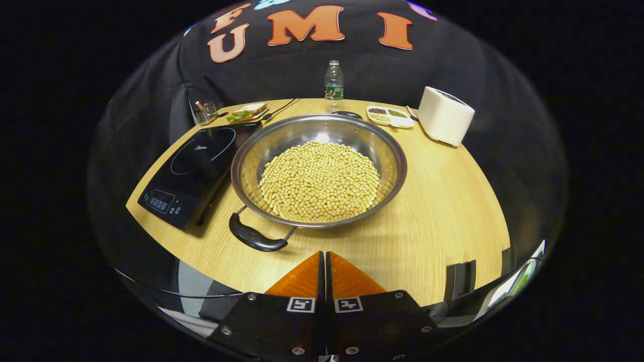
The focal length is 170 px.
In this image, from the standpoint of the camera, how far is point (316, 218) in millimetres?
223

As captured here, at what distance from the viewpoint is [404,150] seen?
13.78 inches

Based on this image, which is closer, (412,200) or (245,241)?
(245,241)

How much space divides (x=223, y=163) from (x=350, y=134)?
26.6 centimetres

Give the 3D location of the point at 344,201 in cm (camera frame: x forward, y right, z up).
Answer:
(24.1, 3.4, -2.8)

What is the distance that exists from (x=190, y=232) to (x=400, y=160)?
35.1 cm

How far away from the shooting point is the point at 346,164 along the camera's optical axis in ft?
0.961

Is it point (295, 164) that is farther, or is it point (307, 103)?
point (307, 103)

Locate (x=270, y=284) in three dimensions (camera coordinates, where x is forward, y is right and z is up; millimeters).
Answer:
(162, -67, -145)

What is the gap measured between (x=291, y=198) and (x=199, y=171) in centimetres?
21.0

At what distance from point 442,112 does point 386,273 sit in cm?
46.1

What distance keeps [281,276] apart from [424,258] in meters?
0.200

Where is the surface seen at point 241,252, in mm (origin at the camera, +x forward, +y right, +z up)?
(194, -118, -110)

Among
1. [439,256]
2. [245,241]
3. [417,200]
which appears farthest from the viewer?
[417,200]

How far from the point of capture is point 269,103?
0.640m

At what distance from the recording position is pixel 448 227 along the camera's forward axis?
203 millimetres

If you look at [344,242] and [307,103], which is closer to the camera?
[344,242]

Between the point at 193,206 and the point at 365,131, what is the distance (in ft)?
1.141

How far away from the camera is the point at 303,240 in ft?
0.688

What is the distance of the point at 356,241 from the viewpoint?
0.205 m

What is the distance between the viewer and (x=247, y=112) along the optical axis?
0.475 meters

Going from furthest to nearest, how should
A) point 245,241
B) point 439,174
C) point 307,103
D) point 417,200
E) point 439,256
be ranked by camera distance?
1. point 307,103
2. point 439,174
3. point 417,200
4. point 439,256
5. point 245,241

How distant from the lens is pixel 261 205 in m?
0.225
